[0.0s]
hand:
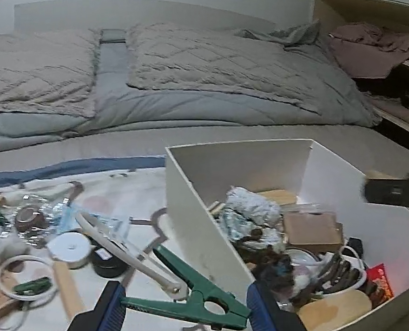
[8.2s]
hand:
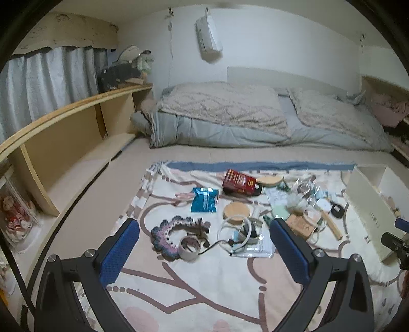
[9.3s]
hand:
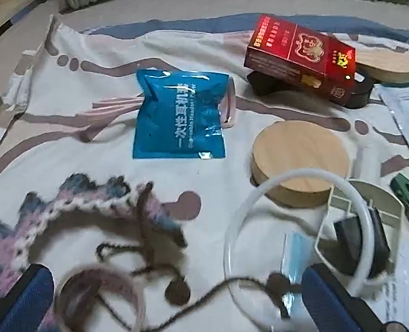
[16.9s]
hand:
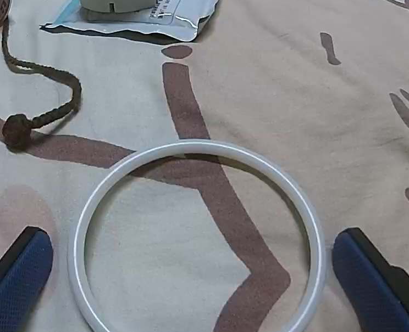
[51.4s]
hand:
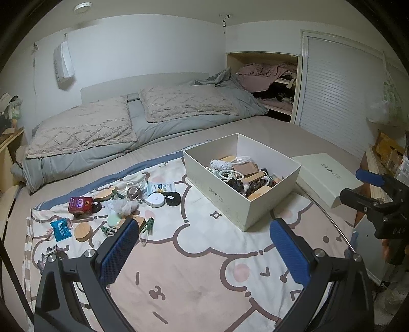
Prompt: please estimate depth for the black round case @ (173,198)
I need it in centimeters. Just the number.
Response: 47.8

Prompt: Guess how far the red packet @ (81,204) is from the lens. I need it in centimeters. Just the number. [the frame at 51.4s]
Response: 39.1

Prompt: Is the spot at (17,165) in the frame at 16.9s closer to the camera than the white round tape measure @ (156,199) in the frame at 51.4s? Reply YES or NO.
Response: YES

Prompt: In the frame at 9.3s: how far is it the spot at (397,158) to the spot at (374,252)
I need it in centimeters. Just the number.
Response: 11.2

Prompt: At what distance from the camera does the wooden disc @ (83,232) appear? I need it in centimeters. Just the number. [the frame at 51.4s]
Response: 34.5

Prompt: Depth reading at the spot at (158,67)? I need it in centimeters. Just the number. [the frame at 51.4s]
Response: 104.1

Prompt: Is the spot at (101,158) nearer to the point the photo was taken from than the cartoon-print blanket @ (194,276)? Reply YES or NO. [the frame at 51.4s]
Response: NO

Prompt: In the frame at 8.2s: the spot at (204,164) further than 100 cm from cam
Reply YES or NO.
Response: NO

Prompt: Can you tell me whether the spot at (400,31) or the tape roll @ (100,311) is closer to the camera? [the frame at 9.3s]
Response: tape roll @ (100,311)

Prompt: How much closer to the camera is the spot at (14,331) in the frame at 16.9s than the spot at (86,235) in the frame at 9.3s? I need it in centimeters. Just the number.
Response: 9.3

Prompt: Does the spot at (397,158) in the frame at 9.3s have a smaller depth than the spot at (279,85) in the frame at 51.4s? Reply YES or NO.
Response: YES

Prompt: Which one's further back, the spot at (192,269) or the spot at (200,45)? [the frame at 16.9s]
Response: spot at (200,45)

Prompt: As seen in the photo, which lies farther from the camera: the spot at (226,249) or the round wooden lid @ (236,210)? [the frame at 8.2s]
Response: round wooden lid @ (236,210)

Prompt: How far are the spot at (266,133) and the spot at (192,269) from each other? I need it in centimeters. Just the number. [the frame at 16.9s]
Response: 6.1

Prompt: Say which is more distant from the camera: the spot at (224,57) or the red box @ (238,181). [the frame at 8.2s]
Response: spot at (224,57)

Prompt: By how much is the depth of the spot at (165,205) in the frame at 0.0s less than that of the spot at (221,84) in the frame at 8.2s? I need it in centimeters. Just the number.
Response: 44.0

